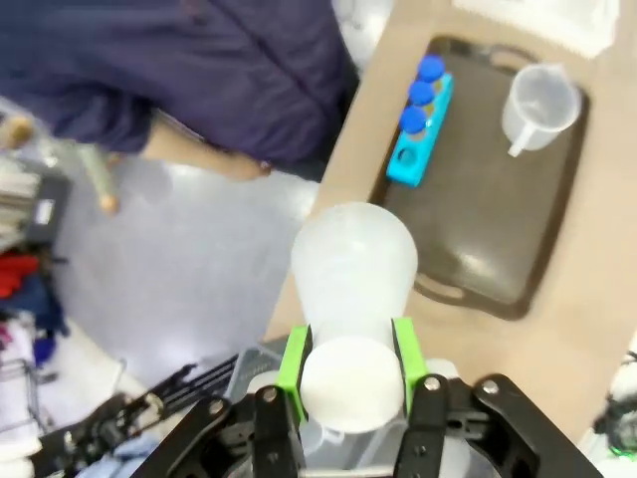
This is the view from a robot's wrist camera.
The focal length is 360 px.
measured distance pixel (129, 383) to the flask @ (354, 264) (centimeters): 231
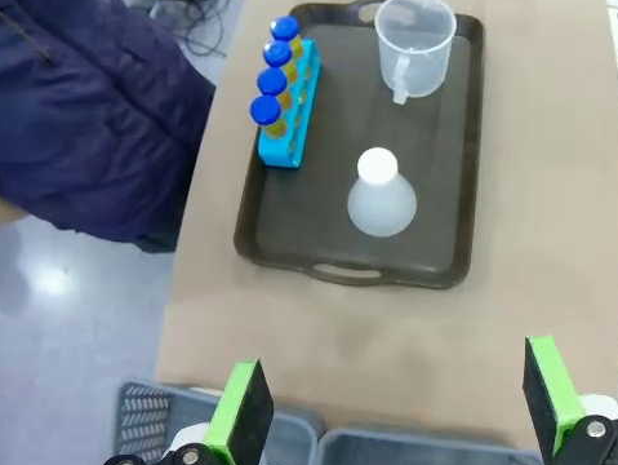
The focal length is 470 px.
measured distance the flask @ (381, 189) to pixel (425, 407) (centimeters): 26
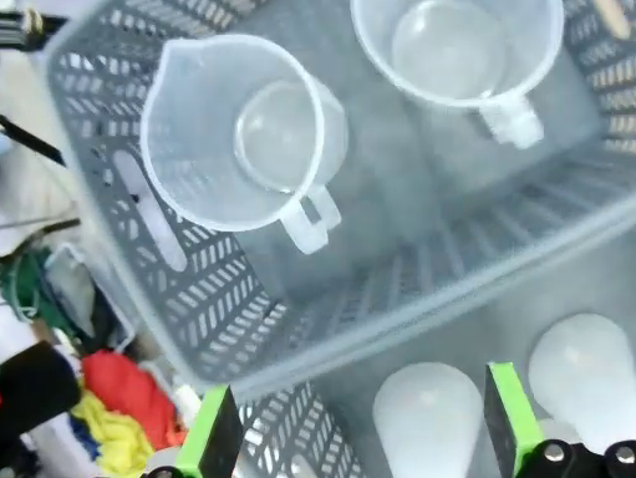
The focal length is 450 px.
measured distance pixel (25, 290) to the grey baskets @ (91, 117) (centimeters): 137
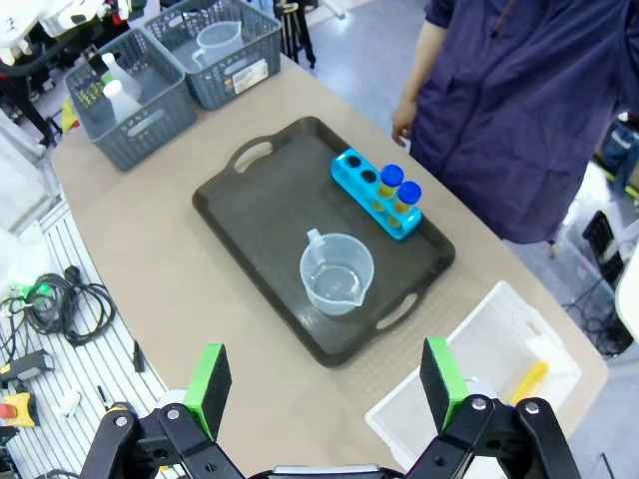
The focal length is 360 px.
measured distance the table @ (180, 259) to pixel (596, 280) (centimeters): 174
